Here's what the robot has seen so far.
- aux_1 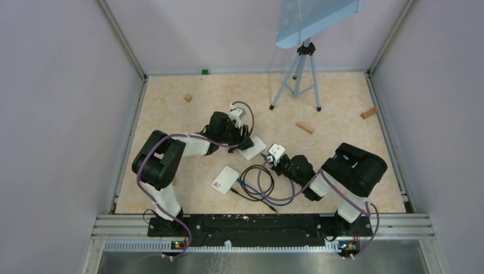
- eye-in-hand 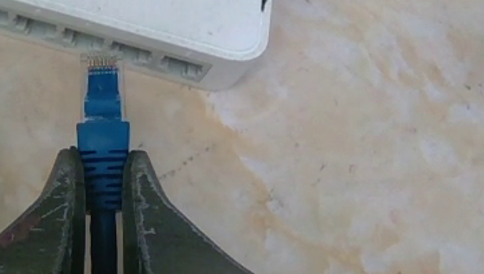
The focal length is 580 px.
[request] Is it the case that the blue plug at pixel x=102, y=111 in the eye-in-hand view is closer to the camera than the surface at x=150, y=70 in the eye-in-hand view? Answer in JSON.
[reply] {"result": true}
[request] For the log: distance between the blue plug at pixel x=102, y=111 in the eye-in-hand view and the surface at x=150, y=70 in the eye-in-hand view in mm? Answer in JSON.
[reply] {"result_mm": 38}
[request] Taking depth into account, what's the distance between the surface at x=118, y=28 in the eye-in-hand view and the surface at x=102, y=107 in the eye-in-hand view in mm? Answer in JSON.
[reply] {"result_mm": 27}
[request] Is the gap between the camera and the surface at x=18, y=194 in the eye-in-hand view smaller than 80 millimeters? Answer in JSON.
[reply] {"result": false}
